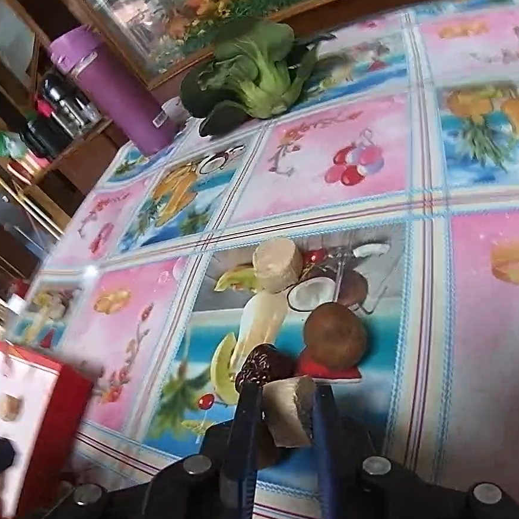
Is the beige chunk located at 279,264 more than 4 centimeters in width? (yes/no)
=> no
